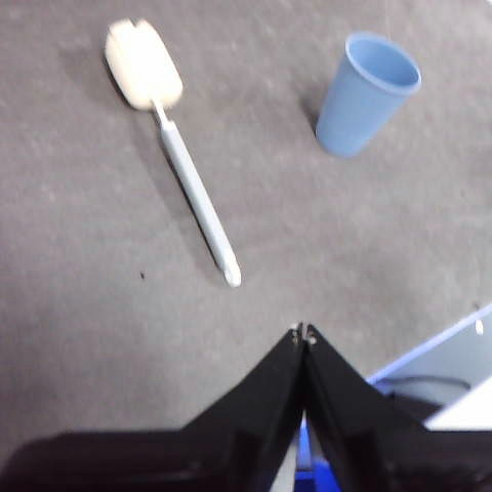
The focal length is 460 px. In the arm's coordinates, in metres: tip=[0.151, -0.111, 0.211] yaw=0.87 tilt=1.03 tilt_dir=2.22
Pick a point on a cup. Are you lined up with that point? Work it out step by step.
Cup: pixel (360, 89)
Spot straight below the gripper: (188, 477)
Error right in the picture ≈ 0.106 m
Error up in the picture ≈ 0.334 m
Picture right, in the arm's axes = (cos(yaw), sin(yaw)) = (cos(0.87), sin(0.87)) = (0.645, 0.764)
Picture up, in the arm's axes = (-sin(yaw), cos(yaw)) = (-0.764, 0.645)
Move = error right · picture right + error up · picture up = 0.106 · (0.645, 0.764) + 0.334 · (-0.764, 0.645) = (-0.187, 0.296) m
Goal = tip + move = (0.151, -0.111) + (-0.187, 0.296) = (-0.036, 0.185) m
Length of the move = √((-0.187)² + 0.296²) = 0.350 m
Lined up (within 0.02 m)? 0.350 ≥ 0.02, so no
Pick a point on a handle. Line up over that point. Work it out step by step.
Handle: pixel (191, 181)
Spot straight below the gripper: (188, 477)
Error right in the picture ≈ -0.033 m
Error up in the picture ≈ 0.227 m
Picture right, in the arm's axes = (cos(yaw), sin(yaw)) = (cos(0.87), sin(0.87)) = (0.645, 0.764)
Picture up, in the arm's axes = (-sin(yaw), cos(yaw)) = (-0.764, 0.645)
Move = error right · picture right + error up · picture up = -0.033 · (0.645, 0.764) + 0.227 · (-0.764, 0.645) = (-0.195, 0.121) m
Goal = tip + move = (0.151, -0.111) + (-0.195, 0.121) = (-0.044, 0.010) m
Length of the move = √((-0.195)² + 0.121²) = 0.229 m
Lined up before moving (within 0.02 m)? 0.229 ≥ 0.02, so no
